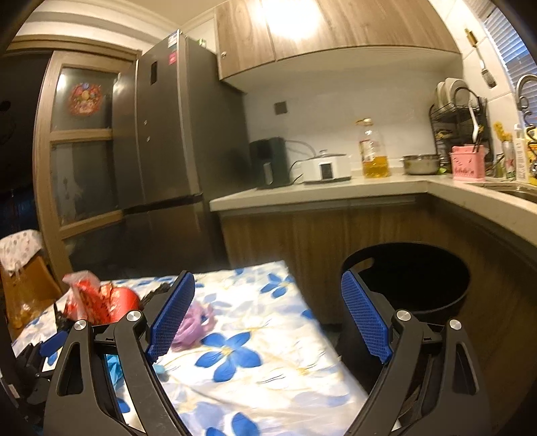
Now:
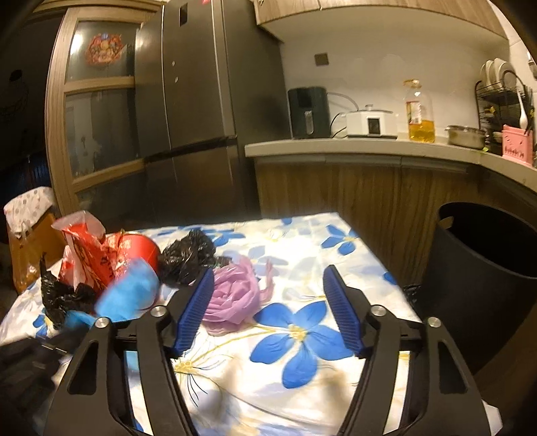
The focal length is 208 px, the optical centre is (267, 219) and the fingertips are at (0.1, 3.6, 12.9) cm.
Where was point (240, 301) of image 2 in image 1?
[187, 330]
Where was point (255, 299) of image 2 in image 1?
[198, 330]
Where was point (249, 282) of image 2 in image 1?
[193, 319]
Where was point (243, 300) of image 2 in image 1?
[188, 329]
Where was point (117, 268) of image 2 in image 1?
[111, 310]
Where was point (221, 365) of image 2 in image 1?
[177, 368]
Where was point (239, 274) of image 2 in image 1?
[188, 314]
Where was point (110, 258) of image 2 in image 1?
[106, 303]
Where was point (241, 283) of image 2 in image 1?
[189, 319]
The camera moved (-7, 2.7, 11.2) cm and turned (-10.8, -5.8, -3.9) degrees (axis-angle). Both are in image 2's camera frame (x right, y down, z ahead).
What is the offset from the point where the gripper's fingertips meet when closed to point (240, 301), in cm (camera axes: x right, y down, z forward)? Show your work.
In image 1: (187, 330)
Lens distortion: too large to triangulate
Depth ≈ 17.0 cm
Right of the camera ≈ -2.3 cm
Down from the camera ≈ 7.1 cm
Offset = (right, down, depth) − fingertips = (-2.3, 7.1, 17.0) − (0.1, 3.6, 12.9) = (-2.4, 3.5, 4.1) cm
Would closing now pinch that exact spot? no
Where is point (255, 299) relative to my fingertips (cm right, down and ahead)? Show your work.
In image 1: (198, 330)
Lens distortion: too large to triangulate
Depth ≈ 17.7 cm
Right of the camera ≈ -1.1 cm
Down from the camera ≈ 7.2 cm
Offset = (right, down, depth) − fingertips = (-1.1, 7.2, 17.7) − (0.1, 3.6, 12.9) = (-1.2, 3.6, 4.8) cm
Would closing now pinch that exact spot? no
